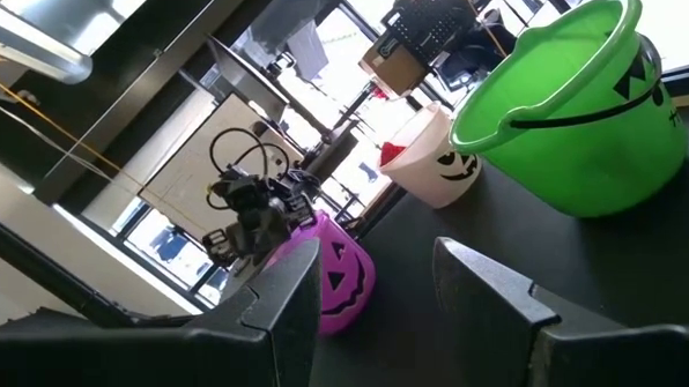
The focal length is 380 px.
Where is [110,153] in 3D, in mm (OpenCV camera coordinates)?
(-2122, -367, 3403)

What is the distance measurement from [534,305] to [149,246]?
13.035 feet

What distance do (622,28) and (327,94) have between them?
11.078 ft

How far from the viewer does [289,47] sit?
3.120 metres

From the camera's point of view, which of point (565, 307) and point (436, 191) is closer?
point (565, 307)

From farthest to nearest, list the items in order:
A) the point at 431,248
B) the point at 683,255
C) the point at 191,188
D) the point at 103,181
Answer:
the point at 103,181, the point at 191,188, the point at 431,248, the point at 683,255

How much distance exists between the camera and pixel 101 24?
3193 mm

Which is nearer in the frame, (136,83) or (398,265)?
(398,265)

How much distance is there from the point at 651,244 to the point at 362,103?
3280 mm

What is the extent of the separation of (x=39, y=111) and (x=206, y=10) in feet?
5.530

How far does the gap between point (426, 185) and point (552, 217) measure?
0.704 feet

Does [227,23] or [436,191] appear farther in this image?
[227,23]

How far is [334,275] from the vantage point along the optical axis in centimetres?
52.2

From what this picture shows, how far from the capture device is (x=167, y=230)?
3532mm

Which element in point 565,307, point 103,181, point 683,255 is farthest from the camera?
point 103,181

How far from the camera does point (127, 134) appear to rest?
11.197 ft

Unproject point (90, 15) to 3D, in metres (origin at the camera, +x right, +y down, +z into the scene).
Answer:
(-2.095, -1.470, 3.075)

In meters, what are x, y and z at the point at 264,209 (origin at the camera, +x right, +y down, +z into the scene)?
(-0.129, 0.026, 0.611)

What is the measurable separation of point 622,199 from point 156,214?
149.26 inches

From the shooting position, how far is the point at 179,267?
3600mm

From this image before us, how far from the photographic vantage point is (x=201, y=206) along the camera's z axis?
3.109 m

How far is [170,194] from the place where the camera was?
305.9cm

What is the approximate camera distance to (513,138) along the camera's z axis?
10.05 inches
